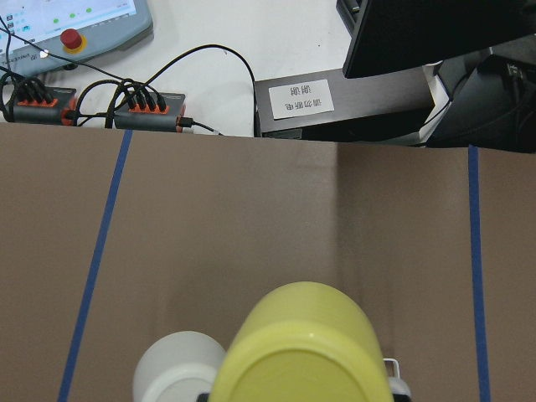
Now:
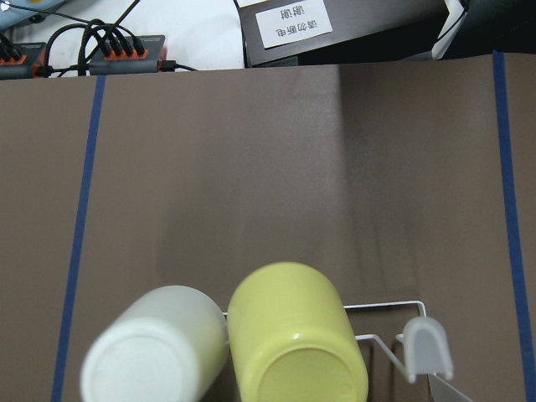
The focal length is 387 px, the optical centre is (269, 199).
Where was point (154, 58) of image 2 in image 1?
[174, 114]
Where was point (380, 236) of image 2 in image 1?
[363, 297]
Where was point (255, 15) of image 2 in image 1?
[268, 89]
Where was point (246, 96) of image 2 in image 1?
[255, 161]
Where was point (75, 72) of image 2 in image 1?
[101, 120]
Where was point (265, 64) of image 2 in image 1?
[273, 132]
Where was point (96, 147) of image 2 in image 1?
[118, 193]
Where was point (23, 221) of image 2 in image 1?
[42, 254]
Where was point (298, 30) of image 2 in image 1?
[304, 106]
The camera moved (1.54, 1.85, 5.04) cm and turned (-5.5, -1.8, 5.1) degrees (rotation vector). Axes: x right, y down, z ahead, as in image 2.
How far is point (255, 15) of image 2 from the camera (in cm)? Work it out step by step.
Match in image 1: (268, 89)
Lens distortion: small
Without the rotation = (268, 89) rotated by (5.5, 1.8, -5.1) degrees = (269, 48)
Shift in y = 48 - 15 = 33 px
Pixels from centre = 48 - 199 = -151 px
Depth = (focal length * move down - pixels from centre * move ahead) / shift = (387 * 1.85 - (-151) * 5.04) / 33 = (715.95 - (-761.04)) / 33 = 1476.99 / 33 = 44.8 cm
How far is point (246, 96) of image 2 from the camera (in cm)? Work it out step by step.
Match in image 1: (255, 161)
Lens distortion: small
Without the rotation = (255, 161) rotated by (5.5, 1.8, -5.1) degrees = (262, 124)
Shift in y = 124 - 96 = 28 px
Pixels from centre = 124 - 199 = -75 px
Depth = (focal length * move down - pixels from centre * move ahead) / shift = (387 * 1.85 - (-75) * 5.04) / 28 = (715.95 - (-378)) / 28 = 1093.95 / 28 = 39.1 cm
